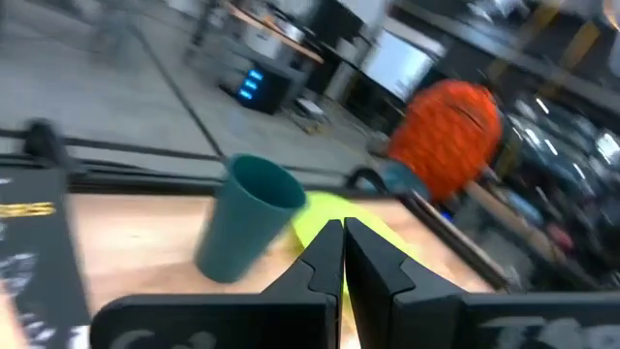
### Estimate the distance between the camera and the plate located at 310,223. I need it in cm.
45.0cm.

### In terms of depth, which comes first from the camera: the point at 202,152 or the point at 79,174?
The point at 79,174.

### Which is farther out, the point at 499,218 or the cup located at 247,222?
The point at 499,218.

### Could you estimate how far the point at 166,256 is from the camera in cm?
28.7cm.

